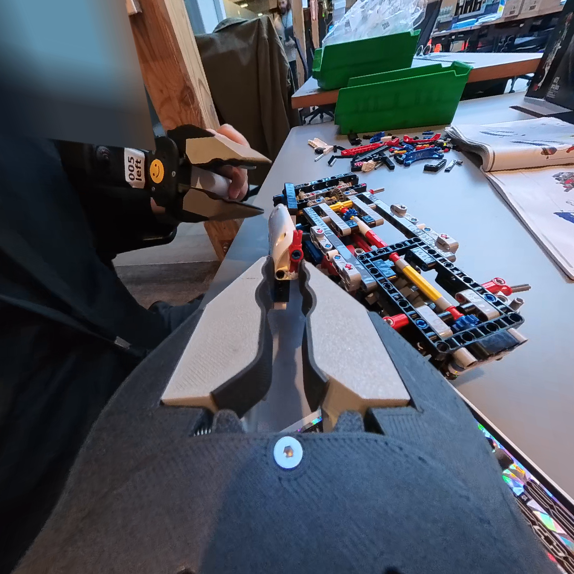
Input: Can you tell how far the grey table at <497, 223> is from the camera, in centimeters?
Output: 28.6 centimeters.
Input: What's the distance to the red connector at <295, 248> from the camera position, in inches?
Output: 5.3 inches.
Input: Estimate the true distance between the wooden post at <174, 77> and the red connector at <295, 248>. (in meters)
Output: 1.096 meters.
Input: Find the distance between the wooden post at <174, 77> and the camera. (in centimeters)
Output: 85.5 centimeters.
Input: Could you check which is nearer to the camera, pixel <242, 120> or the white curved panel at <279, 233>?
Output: The white curved panel at <279, 233>.
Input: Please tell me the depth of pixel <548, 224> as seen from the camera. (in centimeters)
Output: 26.8 centimeters.
